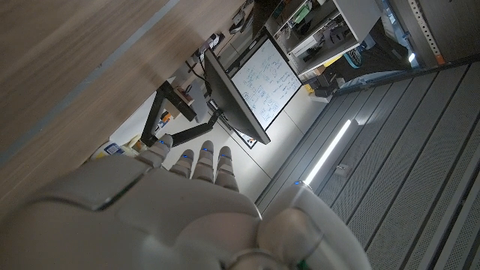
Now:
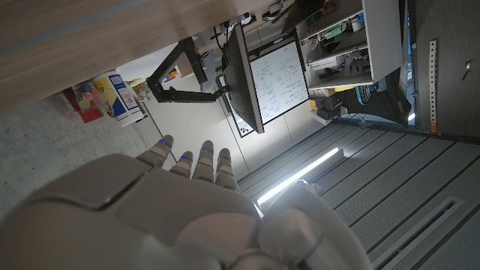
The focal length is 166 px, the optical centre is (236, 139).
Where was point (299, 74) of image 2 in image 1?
[284, 66]
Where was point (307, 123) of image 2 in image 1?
[310, 107]
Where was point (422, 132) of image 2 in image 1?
[430, 68]
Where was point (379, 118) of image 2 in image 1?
[379, 74]
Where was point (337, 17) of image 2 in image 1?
[299, 0]
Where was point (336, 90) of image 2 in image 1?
[325, 65]
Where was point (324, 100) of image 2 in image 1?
[317, 80]
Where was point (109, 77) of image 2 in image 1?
[105, 150]
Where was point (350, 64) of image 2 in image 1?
[330, 36]
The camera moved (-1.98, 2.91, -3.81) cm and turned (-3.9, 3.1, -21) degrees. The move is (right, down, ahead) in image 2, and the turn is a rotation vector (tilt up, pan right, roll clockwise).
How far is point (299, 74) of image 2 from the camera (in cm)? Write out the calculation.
In image 1: (284, 66)
Lens distortion: small, but non-square pixels can throw off triangulation
Depth by eye ≈ 248.2 cm
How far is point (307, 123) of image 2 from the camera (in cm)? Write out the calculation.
In image 1: (310, 107)
Lens distortion: small
Without the rotation = (310, 107) rotated by (3.9, -3.1, 21) degrees = (309, 123)
Parallax in x = 309 - 307 = 2 px, too small to triangulate
Depth by eye ≈ 291.4 cm
